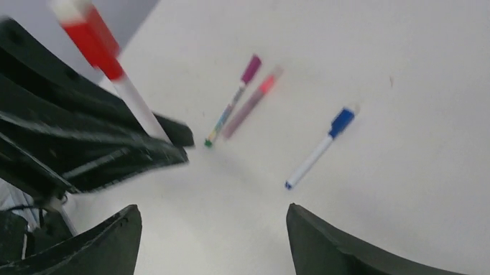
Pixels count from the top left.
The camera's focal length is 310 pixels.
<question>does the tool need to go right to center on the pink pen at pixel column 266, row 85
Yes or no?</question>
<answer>yes</answer>
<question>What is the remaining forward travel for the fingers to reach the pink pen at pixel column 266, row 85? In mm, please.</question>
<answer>258 mm</answer>
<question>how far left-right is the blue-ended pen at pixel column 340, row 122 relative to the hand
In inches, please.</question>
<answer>right by 5.1 in</answer>
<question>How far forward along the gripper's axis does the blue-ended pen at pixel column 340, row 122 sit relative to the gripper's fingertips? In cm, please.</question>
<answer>16.7 cm</answer>
